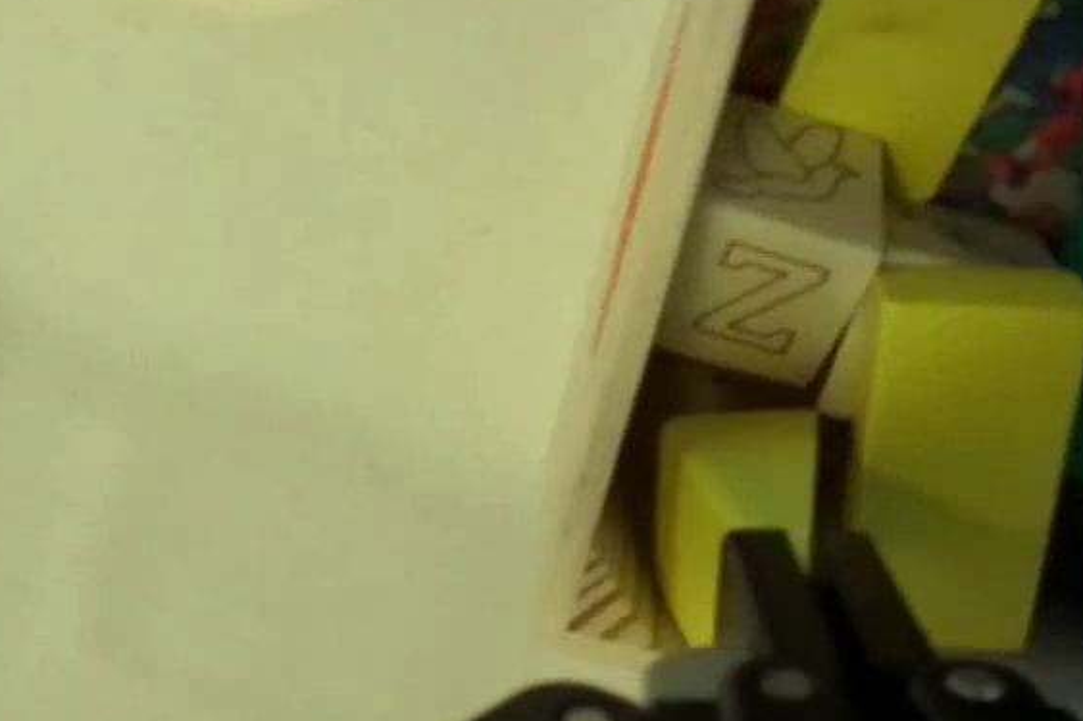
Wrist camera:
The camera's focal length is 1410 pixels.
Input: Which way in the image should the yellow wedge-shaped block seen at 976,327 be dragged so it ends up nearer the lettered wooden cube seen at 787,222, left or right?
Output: left
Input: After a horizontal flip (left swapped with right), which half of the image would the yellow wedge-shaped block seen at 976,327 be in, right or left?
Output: left
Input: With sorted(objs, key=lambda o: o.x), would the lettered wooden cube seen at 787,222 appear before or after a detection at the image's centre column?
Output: after
